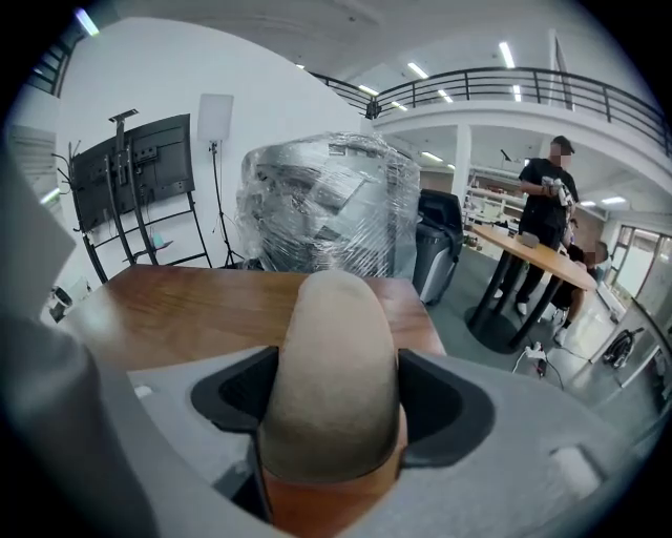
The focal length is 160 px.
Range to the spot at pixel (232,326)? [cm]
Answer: 18.8cm.
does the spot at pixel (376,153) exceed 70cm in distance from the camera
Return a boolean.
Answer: False
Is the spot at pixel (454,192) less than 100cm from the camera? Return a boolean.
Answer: False
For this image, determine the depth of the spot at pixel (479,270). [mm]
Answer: 1892mm.
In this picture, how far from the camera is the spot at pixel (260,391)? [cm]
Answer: 6.1cm.
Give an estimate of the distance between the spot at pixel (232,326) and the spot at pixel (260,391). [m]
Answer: 0.167m.
